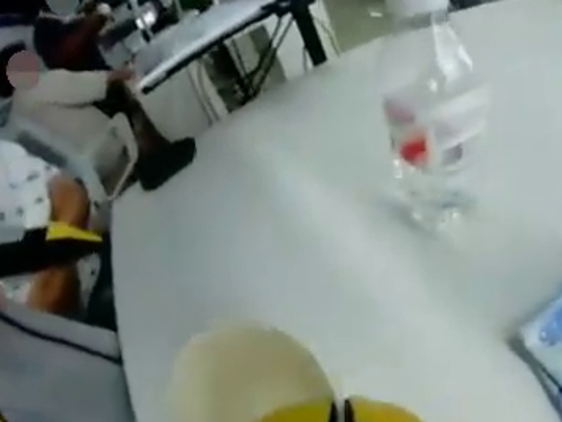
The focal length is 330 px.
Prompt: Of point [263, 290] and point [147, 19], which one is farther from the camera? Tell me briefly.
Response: Between point [147, 19] and point [263, 290], the one lying at greater depth is point [147, 19].

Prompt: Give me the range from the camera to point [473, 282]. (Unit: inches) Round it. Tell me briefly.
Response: The camera sees point [473, 282] at a depth of 7 in.

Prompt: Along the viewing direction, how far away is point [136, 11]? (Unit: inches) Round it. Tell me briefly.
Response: Point [136, 11] is at a depth of 146 in.

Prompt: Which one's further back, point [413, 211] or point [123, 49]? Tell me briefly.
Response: From the camera's viewpoint, the farther of point [413, 211] and point [123, 49] is point [123, 49].

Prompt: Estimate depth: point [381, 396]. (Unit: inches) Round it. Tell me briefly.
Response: Point [381, 396] sits 7 in from the camera.

